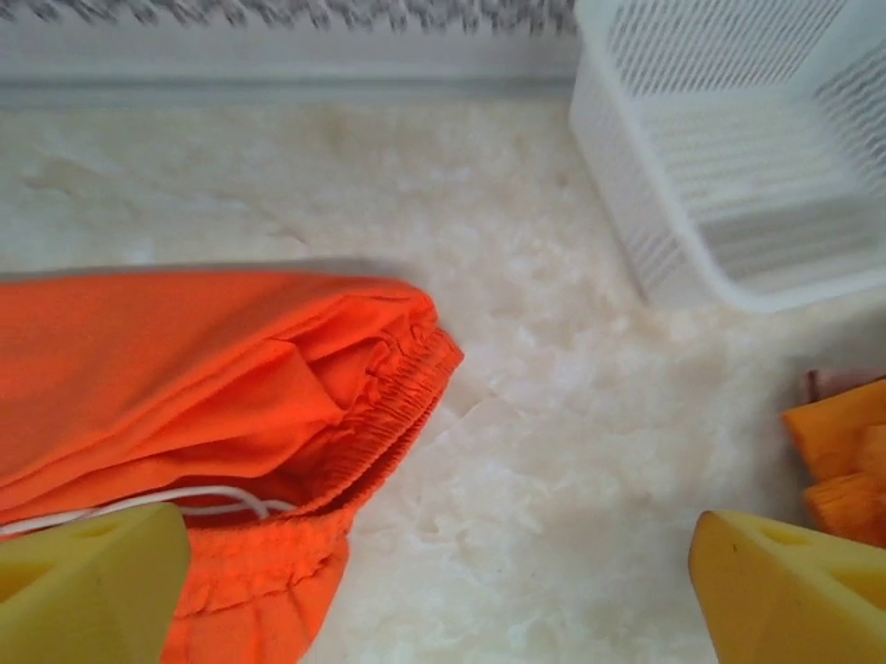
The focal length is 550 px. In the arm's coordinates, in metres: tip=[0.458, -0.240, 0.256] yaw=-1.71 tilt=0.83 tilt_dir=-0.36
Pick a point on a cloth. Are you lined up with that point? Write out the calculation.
Cloth: at (284, 386)
Spot straight below the gripper: (342, 535)
Gap right in the picture ≈ -0.038 m
Gap up in the picture ≈ 0.076 m
Picture right, in the arm's axes = (cos(yaw), sin(yaw)) = (cos(-1.71), sin(-1.71)) = (-0.139, -0.990)
Picture up, in the arm's axes = (-sin(yaw), cos(yaw)) = (0.990, -0.139)
Move = gap right × picture right + gap up × picture up = -0.038 × (-0.139, -0.990) + 0.076 × (0.990, -0.139) = (0.081, 0.027) m
Goal = tip + move = (0.458, -0.240) + (0.081, 0.027) = (0.539, -0.213) m
Length of the move = √(0.081² + 0.027²) = 0.085 m
Lined up (within 0.02 m)? 0.085 ≥ 0.02, so no
